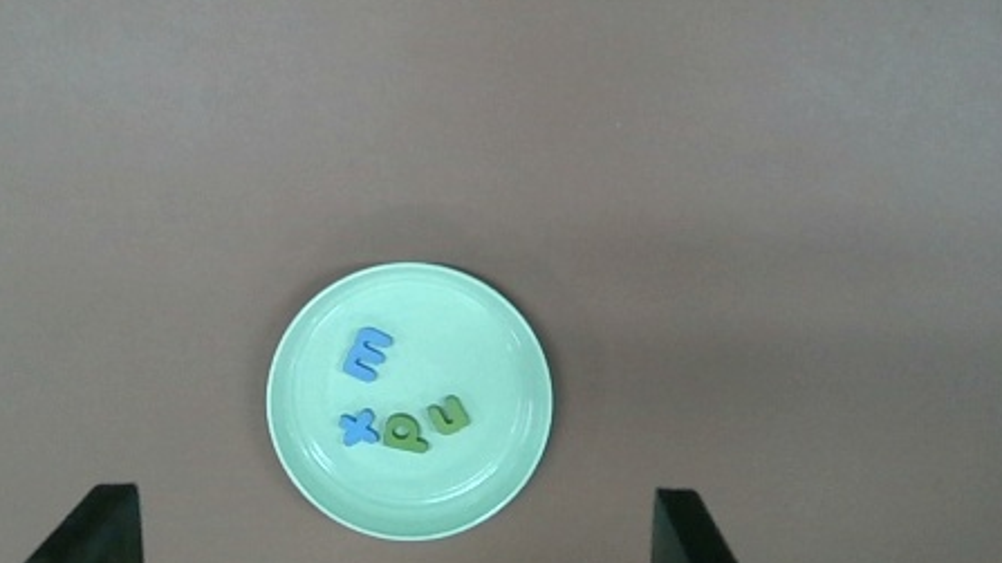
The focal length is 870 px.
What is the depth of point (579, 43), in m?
0.611
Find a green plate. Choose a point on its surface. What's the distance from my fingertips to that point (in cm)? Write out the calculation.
Where the fingertips would meet: at (396, 538), depth: about 16.4 cm
Green plate: at (411, 391), depth: about 62.7 cm
Forward = object depth - fingertip depth = 62.7 - 16.4 = 46.3 cm
Right of the fingertips: about -1.8 cm
Down from the fingertips: about 6.9 cm
Distance = sqrt(forward^2 + right^2 + down^2) = sqrt(46.3^2 + (-1.8)^2 + 6.9^2) = 46.8 cm
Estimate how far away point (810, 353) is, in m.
0.632
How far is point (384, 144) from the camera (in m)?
0.616
